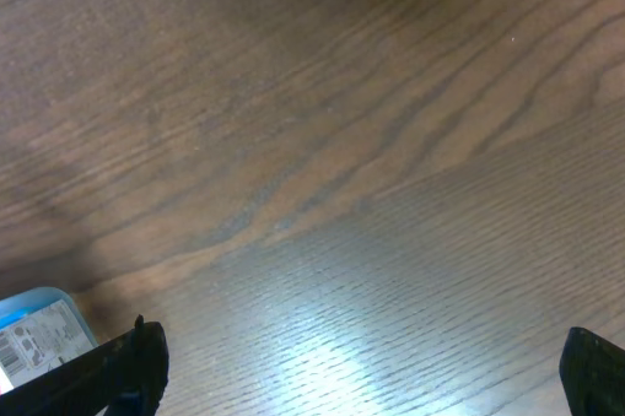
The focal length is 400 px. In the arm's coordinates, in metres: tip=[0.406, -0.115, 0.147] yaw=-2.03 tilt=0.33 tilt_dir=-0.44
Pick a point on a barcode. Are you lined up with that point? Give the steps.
Barcode: at (5, 354)
Where the gripper would land: (365, 242)
Error right in the picture ≈ -0.188 m
Error up in the picture ≈ -0.051 m
Picture right, in the arm's axes = (cos(yaw), sin(yaw)) = (cos(-2.03), sin(-2.03)) = (-0.443, -0.896)
Picture up, in the arm's axes = (-sin(yaw), cos(yaw)) = (0.896, -0.443)
Move = error right · picture right + error up · picture up = -0.188 · (-0.443, -0.896) + (-0.051) · (0.896, -0.443) = (0.038, 0.191) m
Goal = tip + move = (0.406, -0.115) + (0.038, 0.191) = (0.444, 0.076) m
Distance to move = √(0.038² + 0.191²) = 0.195 m
Lined up (within 0.02 m)? 0.195 ≥ 0.02, so no
